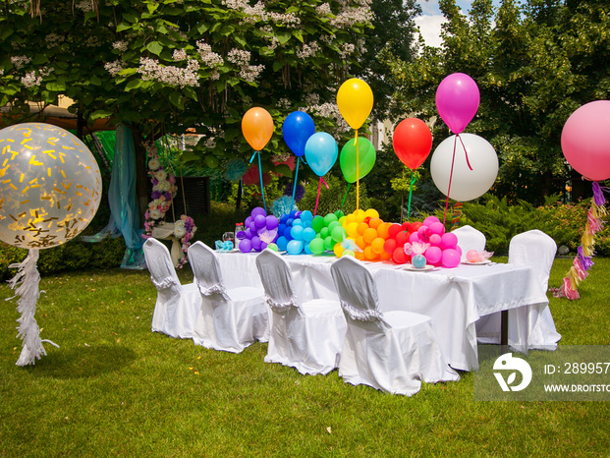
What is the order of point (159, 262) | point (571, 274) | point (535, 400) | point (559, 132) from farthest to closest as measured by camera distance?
point (559, 132)
point (571, 274)
point (159, 262)
point (535, 400)

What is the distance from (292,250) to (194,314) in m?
1.20

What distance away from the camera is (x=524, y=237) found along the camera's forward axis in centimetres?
494

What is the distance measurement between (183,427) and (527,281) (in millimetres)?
2986

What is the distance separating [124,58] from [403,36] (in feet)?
34.7

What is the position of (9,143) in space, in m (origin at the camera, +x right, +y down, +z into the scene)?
(-2.11, -0.61, 3.82)

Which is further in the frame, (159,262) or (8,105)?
(8,105)

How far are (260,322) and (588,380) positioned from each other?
2892 mm

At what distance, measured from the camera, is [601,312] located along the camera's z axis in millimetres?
5824

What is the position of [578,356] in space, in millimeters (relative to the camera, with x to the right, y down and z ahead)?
(2327, 1084, 4435)

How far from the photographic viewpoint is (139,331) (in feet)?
18.6

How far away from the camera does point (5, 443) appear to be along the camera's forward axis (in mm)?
3312

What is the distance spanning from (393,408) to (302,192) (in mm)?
5330

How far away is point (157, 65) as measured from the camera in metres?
6.94

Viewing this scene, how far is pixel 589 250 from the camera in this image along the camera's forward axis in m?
6.14

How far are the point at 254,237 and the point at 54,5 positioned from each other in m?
5.37

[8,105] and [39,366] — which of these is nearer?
[39,366]

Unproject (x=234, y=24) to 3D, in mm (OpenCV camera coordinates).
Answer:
(-1000, -2902, 7497)

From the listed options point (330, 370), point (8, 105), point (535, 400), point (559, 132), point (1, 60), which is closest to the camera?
point (535, 400)

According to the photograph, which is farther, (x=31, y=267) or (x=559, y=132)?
(x=559, y=132)

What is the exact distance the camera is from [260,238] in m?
5.92

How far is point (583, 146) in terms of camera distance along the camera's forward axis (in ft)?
17.0

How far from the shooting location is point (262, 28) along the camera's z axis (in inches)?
308
